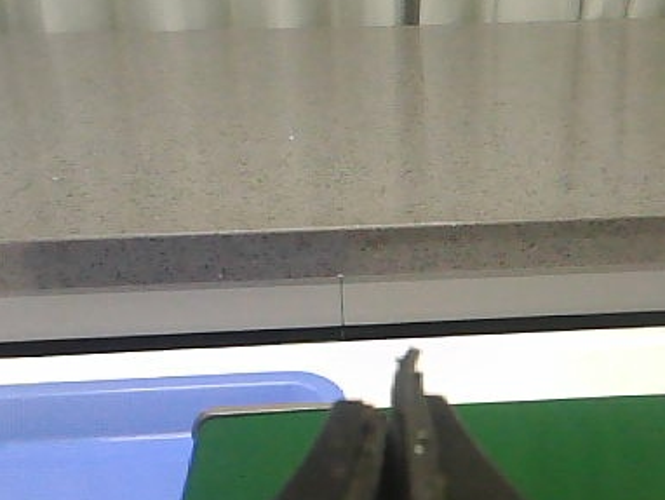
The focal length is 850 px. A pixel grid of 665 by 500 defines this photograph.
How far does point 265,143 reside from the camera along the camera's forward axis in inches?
29.88

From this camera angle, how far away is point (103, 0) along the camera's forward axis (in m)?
1.202

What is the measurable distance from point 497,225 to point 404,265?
2.82 inches

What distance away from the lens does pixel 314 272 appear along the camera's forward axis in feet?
2.009

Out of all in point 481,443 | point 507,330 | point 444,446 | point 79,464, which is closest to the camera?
point 444,446

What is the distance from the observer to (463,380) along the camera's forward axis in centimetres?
58.9

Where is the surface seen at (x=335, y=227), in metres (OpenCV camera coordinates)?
(0.002, -0.016, 0.597)

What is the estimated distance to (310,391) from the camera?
1.756ft

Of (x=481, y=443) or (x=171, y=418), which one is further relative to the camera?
(x=171, y=418)

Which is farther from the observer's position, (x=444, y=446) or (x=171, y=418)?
(x=171, y=418)

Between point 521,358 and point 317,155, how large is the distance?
9.73 inches

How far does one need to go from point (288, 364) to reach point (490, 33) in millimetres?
656

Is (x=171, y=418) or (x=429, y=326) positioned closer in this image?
(x=171, y=418)

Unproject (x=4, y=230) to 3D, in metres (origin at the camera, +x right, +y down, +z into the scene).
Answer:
(-0.227, -0.013, 0.614)

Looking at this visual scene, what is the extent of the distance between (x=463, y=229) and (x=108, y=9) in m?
0.800

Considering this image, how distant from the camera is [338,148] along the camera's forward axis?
743mm

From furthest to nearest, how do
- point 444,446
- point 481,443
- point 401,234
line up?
point 401,234, point 481,443, point 444,446

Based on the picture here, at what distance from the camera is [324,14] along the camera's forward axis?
119.4cm

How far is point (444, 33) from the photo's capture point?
1.126m

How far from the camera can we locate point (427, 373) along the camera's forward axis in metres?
0.601

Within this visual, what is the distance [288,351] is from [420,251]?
0.123m

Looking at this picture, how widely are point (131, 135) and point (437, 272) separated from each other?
336 millimetres

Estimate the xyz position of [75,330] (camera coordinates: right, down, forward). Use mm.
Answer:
(-187, 59, 640)
